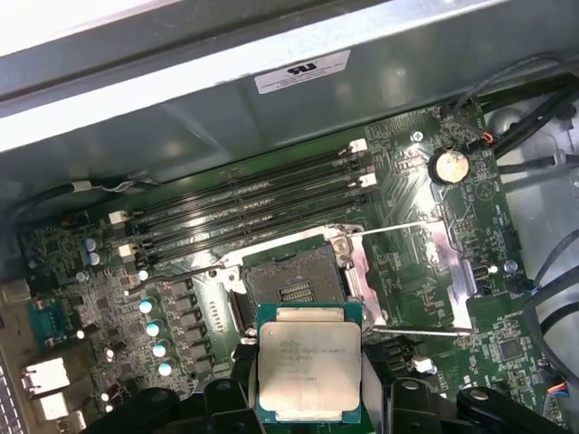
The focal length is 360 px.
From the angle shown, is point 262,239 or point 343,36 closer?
point 343,36

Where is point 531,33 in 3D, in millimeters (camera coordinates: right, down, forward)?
(96, -75, 141)

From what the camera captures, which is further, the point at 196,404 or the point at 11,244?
the point at 11,244

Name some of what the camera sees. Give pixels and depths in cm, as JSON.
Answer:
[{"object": "open socket", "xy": [291, 285], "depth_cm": 22.5}, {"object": "cpu", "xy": [309, 363], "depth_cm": 14.2}]

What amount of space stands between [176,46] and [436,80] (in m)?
0.139

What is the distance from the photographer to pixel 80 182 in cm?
18.3

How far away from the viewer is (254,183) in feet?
0.736

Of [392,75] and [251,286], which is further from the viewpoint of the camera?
[251,286]

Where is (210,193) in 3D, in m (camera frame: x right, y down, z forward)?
(-0.050, -0.017, 0.226)

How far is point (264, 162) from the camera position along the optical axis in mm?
224

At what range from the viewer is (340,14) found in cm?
7.5

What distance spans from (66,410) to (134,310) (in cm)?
6.5

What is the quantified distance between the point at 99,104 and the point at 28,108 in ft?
0.050

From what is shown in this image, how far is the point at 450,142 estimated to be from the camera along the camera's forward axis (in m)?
0.224

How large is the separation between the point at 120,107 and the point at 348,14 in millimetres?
53

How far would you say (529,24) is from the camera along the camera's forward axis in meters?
0.128

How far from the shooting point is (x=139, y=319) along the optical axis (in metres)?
0.230

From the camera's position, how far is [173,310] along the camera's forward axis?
0.229 metres
